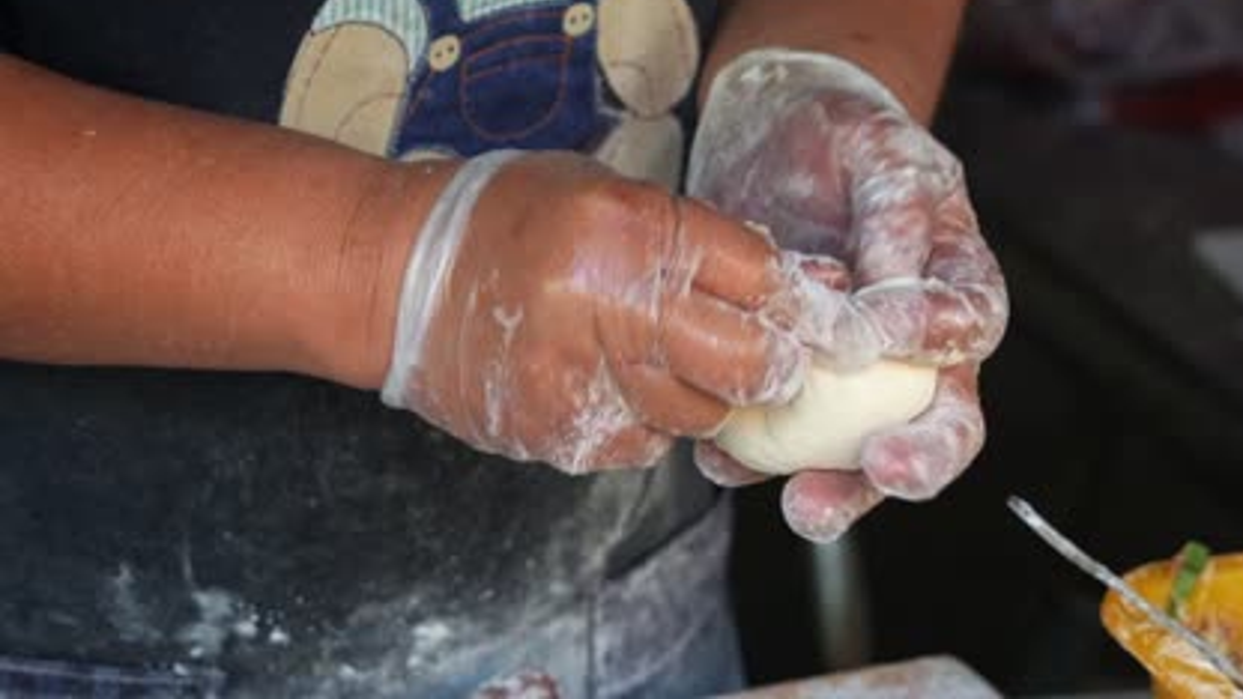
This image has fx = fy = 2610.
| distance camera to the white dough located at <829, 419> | 86 centimeters |
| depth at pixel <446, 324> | 81 centimeters |
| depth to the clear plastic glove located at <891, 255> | 87 centimeters |
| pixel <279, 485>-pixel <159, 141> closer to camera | pixel <159, 141> |
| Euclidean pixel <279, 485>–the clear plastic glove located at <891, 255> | 24 centimeters |
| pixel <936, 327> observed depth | 84 centimeters |
